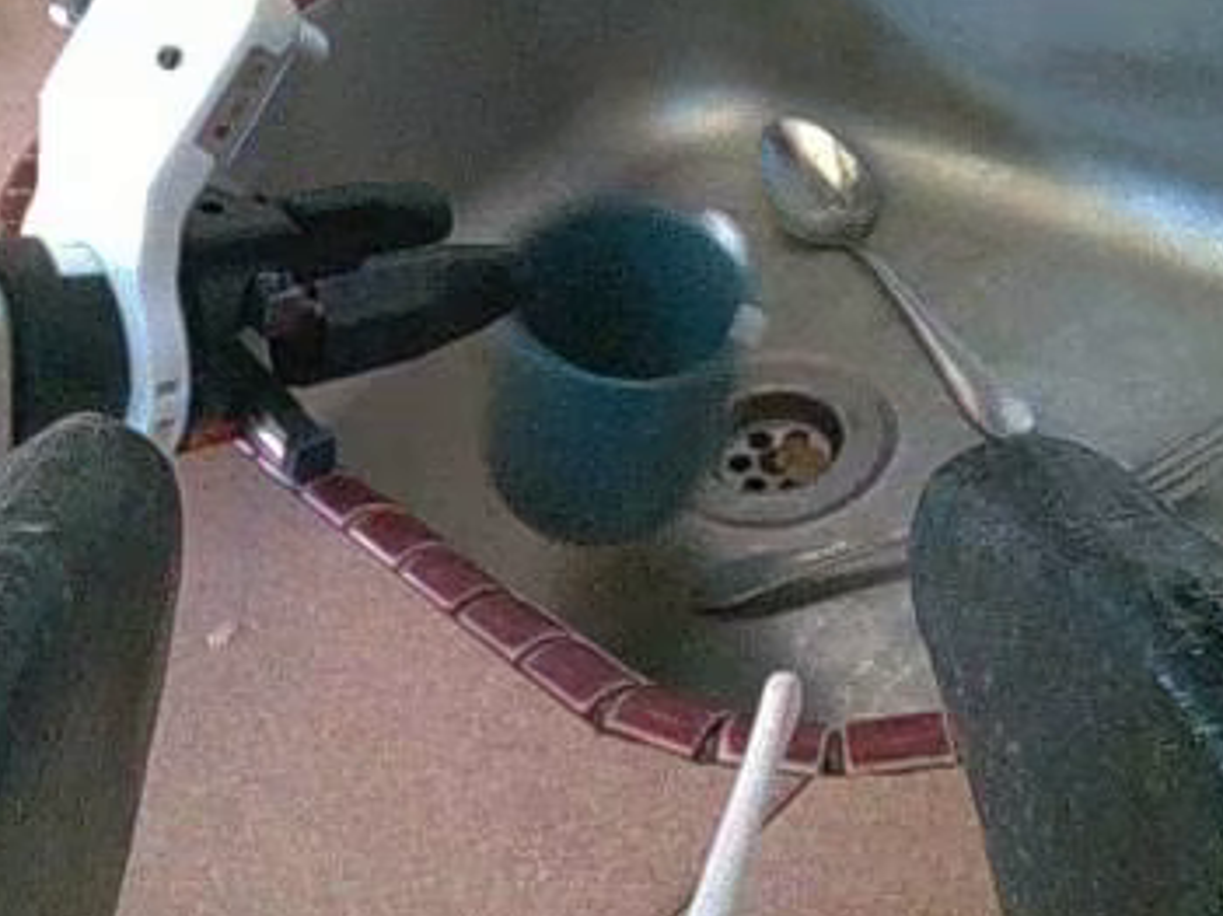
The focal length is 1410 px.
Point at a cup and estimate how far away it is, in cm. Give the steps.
Location: (623, 484)
Endpoints: (499, 342), (729, 400)
Size in the image = sqrt((729 - 499)^2 + (400 - 342)^2) = 237 px
True size: about 6.7 cm
Depth = focal length * true size / size in the image = 1410 * 6.7 / 237 = 39.9 cm
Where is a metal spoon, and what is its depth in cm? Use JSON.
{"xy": [826, 197], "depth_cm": 57.1}
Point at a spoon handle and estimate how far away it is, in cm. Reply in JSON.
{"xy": [966, 372], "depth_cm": 49.5}
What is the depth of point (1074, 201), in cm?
50.5
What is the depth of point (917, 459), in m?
0.48
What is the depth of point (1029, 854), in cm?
8.6
